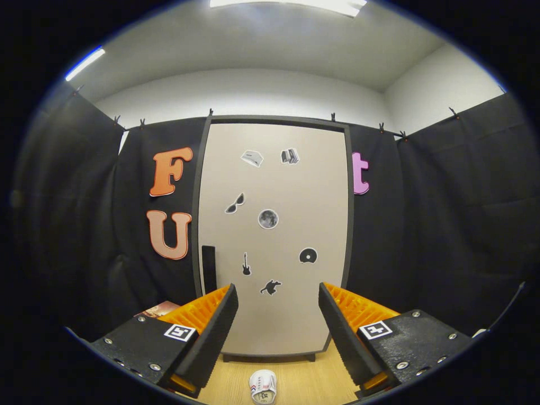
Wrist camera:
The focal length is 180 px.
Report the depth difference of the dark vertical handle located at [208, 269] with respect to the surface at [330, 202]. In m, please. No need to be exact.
approx. -0.05 m

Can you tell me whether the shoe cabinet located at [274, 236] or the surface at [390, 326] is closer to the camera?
the surface at [390, 326]

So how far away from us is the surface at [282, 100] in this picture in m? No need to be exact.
approx. 1.33 m

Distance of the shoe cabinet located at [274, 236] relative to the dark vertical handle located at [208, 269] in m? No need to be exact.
approx. 0.17 m

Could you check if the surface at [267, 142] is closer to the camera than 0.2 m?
no

